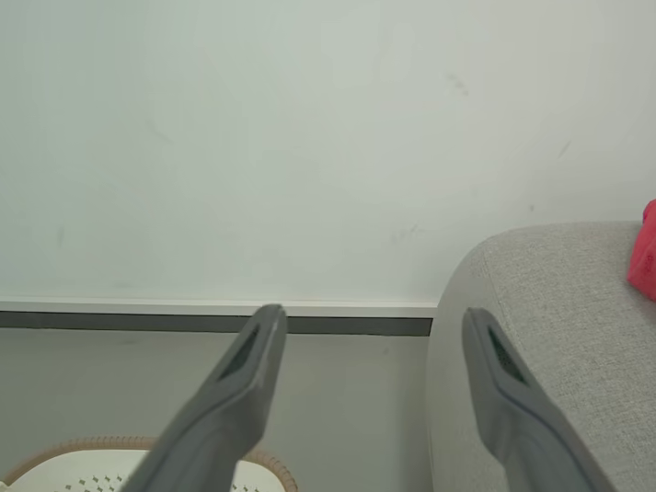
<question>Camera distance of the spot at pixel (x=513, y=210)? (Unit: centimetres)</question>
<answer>67.5</answer>
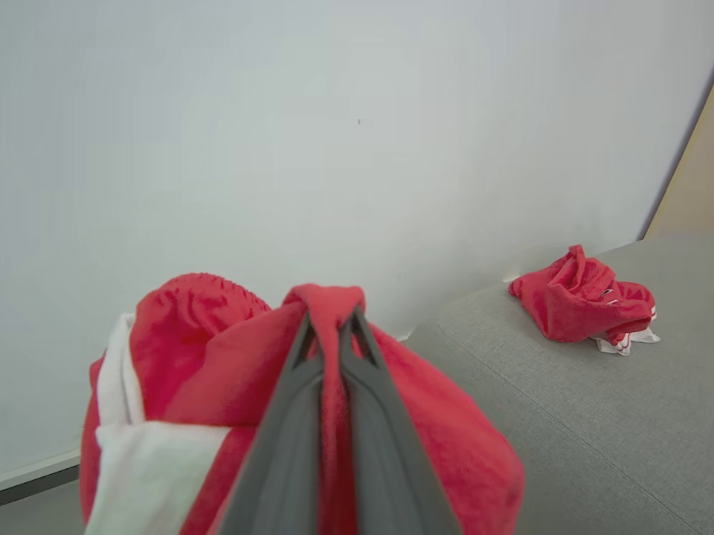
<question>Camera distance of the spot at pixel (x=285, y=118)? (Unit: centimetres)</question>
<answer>56.2</answer>
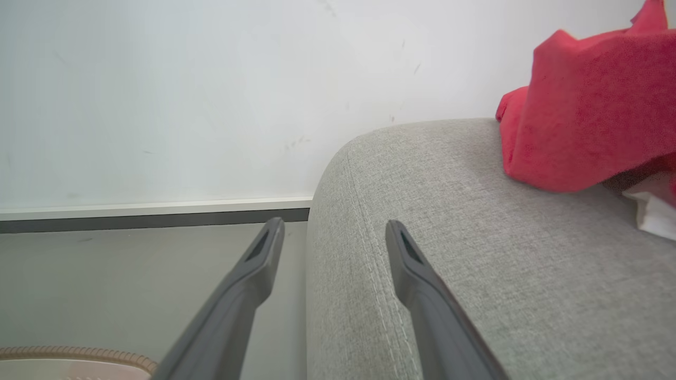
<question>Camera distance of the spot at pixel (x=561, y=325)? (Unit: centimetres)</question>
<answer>9.6</answer>
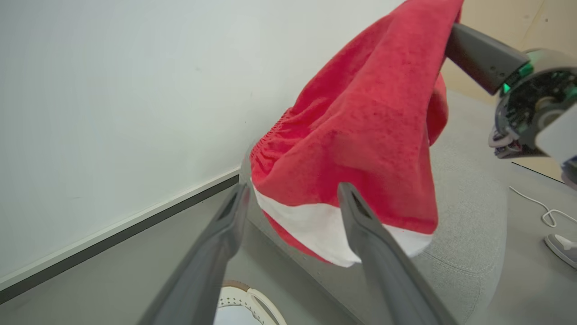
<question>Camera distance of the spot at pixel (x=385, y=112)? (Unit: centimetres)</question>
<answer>13.1</answer>
